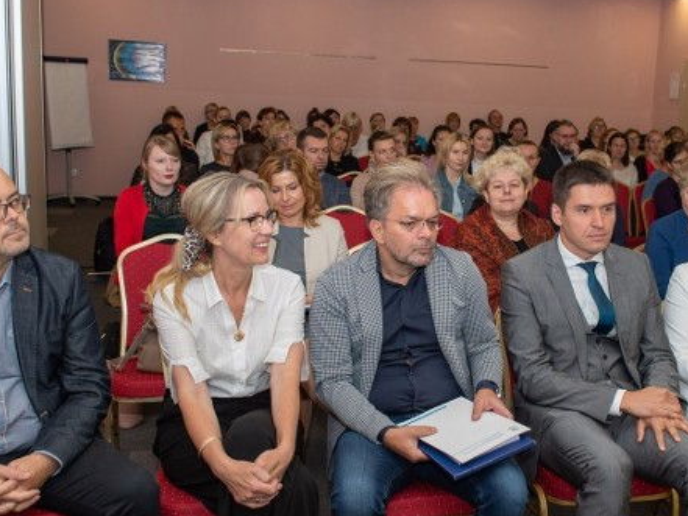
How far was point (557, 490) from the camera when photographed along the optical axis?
2.82 m

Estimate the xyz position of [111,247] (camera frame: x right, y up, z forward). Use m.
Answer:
(-1.69, 0.08, 6.88)

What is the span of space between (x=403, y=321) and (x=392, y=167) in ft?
1.70

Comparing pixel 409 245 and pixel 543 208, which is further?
pixel 543 208

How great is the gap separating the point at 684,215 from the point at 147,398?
2.62 m

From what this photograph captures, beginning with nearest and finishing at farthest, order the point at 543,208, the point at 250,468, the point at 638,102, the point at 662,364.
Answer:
the point at 250,468, the point at 662,364, the point at 543,208, the point at 638,102

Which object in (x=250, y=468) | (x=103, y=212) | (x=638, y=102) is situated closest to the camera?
(x=250, y=468)

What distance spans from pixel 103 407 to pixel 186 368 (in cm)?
27

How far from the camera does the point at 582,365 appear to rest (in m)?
3.03

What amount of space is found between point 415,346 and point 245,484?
2.46 feet

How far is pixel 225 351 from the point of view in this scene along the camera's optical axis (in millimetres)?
2838

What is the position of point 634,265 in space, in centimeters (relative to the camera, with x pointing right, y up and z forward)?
(102, -3, 312)

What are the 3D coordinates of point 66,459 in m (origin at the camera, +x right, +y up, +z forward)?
(-0.76, -0.56, 2.60)

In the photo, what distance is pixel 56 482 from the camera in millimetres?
2603

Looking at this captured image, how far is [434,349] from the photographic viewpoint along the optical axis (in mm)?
2956

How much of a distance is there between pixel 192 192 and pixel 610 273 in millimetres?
1432

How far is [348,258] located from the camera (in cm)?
301

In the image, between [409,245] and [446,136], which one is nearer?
[409,245]

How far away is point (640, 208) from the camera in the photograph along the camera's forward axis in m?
7.60

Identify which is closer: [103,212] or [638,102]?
[103,212]

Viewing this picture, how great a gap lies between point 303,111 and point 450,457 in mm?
12120

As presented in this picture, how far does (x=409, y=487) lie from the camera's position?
9.00 feet

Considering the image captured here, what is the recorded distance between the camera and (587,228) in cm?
304
